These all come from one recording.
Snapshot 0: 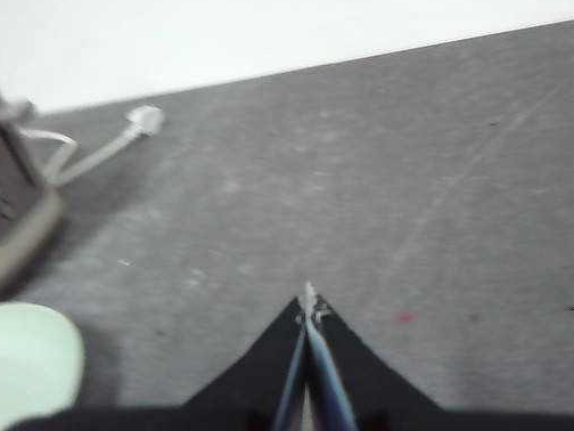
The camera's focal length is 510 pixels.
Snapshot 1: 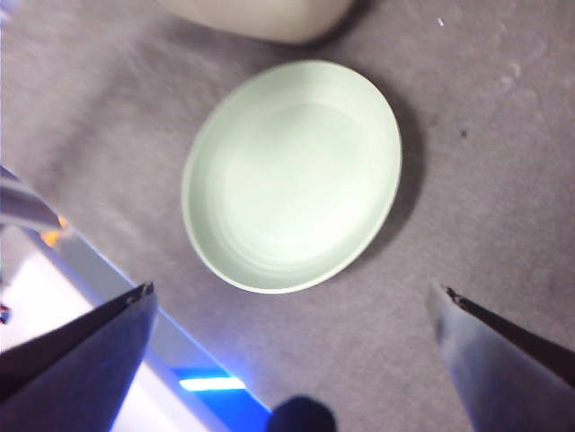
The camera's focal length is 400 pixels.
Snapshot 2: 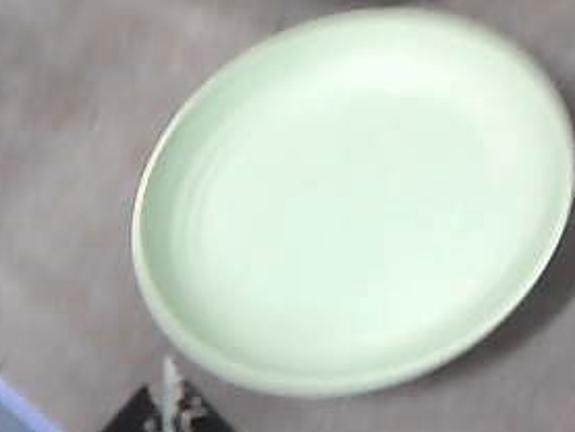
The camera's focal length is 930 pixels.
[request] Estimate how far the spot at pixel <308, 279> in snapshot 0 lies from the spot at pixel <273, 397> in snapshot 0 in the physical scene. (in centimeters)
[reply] 26.1 centimeters
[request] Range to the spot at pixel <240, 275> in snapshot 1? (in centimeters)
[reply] 33.3 centimeters
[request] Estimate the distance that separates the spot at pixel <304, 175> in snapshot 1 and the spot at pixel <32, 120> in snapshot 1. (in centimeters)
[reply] 44.4 centimeters
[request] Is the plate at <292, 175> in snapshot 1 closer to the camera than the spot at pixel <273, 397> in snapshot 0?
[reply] no
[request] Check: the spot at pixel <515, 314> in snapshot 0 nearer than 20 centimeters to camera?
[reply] no
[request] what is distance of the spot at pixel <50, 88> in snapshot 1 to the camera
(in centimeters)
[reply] 56.2 centimeters
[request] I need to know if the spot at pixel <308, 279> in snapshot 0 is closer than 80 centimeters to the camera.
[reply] yes
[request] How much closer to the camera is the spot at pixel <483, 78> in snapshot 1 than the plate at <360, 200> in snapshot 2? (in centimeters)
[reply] 14.2 centimeters
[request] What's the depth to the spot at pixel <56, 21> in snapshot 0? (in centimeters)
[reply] 76.2 centimeters
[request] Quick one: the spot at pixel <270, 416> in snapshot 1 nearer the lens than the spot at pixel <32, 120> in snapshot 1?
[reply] yes
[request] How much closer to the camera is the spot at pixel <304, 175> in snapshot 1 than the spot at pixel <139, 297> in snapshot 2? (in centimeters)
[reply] 11.5 centimeters
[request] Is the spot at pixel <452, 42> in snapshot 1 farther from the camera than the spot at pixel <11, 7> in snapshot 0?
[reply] no
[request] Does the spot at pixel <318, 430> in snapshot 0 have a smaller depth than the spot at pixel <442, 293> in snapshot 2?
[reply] yes
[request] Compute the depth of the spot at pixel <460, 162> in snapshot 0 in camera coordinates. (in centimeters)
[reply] 42.2 centimeters
